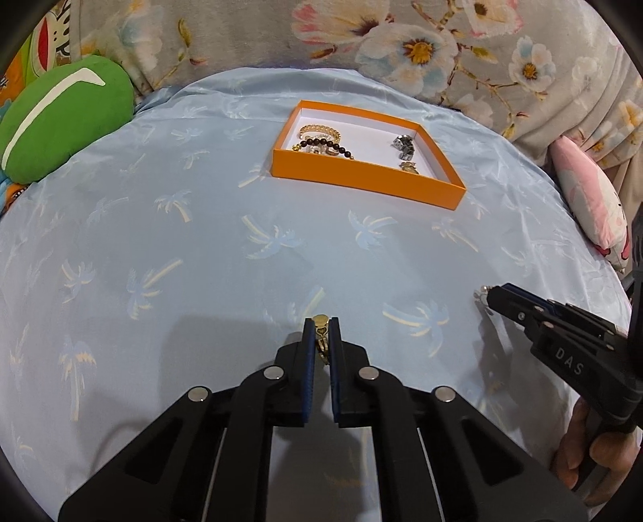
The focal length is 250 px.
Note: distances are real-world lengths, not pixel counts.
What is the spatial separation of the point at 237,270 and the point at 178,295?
4.3 centimetres

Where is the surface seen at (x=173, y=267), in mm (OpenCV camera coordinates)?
(-102, 4, 150)

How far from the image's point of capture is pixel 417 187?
0.233 m

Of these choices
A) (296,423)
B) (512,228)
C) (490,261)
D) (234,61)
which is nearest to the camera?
(296,423)

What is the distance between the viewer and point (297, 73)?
341mm

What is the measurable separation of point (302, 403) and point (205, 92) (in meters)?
0.505

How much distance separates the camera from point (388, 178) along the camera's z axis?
9.01 inches

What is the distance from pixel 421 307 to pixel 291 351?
106 millimetres

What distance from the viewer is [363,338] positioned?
0.139 meters

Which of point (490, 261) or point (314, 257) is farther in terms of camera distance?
point (490, 261)

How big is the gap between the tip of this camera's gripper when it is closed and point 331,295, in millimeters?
29

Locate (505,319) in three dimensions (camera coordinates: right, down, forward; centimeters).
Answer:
(15.4, 4.9, 16.0)

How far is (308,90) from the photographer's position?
0.367 meters

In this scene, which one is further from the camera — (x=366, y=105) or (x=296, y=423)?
(x=366, y=105)

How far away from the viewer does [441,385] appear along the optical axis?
12.3 centimetres

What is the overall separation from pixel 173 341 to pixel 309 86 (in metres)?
0.436

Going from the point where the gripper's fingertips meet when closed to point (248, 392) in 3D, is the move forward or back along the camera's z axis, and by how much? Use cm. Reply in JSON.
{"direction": "back", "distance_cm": 6.8}

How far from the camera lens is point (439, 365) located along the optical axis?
13.1 cm

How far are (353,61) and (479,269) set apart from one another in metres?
0.467

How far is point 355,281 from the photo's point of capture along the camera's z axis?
166 millimetres

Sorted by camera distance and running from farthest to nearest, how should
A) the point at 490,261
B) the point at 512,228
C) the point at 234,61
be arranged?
the point at 234,61
the point at 512,228
the point at 490,261

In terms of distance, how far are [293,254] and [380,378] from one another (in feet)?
0.386

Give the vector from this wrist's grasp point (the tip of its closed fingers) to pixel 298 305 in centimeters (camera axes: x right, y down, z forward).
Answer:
(-1.3, -0.8, 1.6)

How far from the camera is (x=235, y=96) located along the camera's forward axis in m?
0.361

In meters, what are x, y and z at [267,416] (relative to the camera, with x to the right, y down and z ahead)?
(-0.015, 0.042, 0.056)

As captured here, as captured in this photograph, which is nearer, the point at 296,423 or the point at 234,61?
the point at 296,423

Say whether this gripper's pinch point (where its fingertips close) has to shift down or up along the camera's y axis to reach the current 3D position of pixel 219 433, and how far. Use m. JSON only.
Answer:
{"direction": "down", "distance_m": 0.017}
